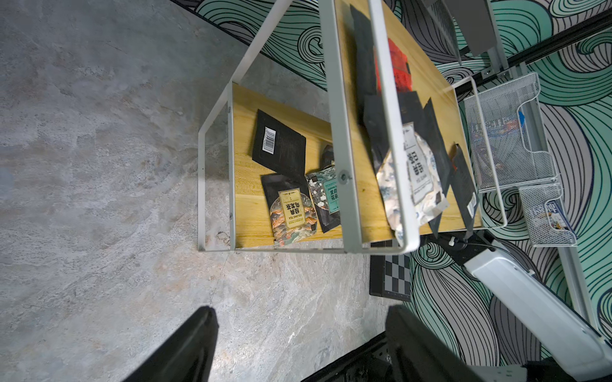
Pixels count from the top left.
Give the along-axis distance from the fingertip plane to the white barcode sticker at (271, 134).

Roughly 23.9 cm.

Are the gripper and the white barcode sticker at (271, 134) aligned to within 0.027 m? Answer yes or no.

No.

